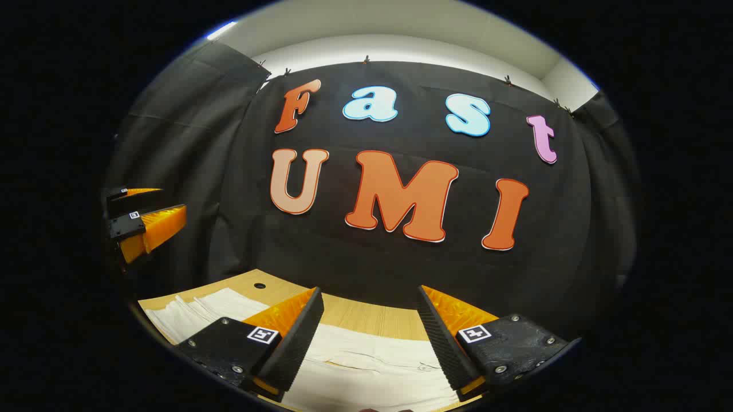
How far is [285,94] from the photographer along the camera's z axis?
60.1cm

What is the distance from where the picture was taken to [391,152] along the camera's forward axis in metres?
0.568

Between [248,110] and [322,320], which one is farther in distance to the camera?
[248,110]

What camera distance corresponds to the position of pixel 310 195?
2.068 ft

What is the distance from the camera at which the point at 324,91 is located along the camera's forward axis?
580 mm

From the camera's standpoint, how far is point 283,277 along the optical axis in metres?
0.706

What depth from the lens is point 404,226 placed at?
58.8 cm

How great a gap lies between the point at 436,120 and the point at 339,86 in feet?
1.356

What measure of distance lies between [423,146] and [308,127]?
0.431 metres

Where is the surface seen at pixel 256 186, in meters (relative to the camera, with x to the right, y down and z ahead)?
(-0.474, -0.119, 0.667)

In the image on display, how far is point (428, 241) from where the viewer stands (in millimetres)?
583

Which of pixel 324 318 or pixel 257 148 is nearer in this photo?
pixel 324 318

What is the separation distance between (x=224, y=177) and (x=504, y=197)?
1.137 m

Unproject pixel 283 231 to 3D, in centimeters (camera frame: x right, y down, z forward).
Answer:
(-33.9, 9.3, 67.3)

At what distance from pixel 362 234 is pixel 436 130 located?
48.8 centimetres

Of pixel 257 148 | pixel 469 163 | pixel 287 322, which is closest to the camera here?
pixel 287 322

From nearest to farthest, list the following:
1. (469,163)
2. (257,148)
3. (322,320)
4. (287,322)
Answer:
(287,322)
(322,320)
(469,163)
(257,148)

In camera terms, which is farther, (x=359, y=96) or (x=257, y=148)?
(x=257, y=148)

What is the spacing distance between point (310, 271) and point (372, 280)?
25.6cm

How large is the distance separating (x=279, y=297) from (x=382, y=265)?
0.423 meters

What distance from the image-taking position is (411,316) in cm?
59.1

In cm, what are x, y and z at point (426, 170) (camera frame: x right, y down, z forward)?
(19.0, -14.8, 55.6)

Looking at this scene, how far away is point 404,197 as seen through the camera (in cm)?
57.5
